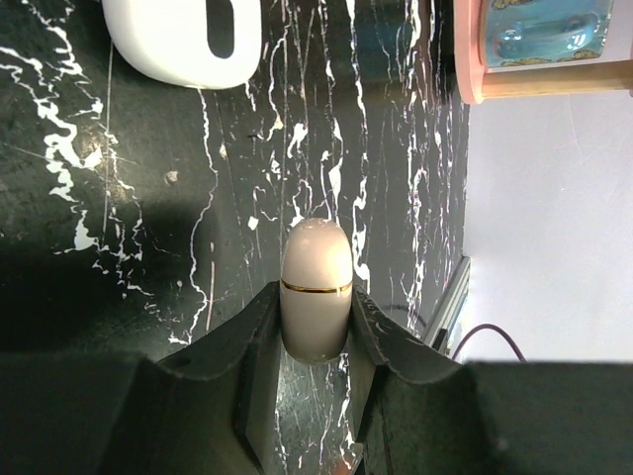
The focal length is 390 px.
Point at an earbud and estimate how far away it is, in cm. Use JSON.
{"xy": [317, 269], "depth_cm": 11.2}
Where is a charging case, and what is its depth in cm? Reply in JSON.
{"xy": [190, 44], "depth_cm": 10.9}
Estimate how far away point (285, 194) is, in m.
0.196
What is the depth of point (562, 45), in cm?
36.6
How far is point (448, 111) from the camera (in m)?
0.465
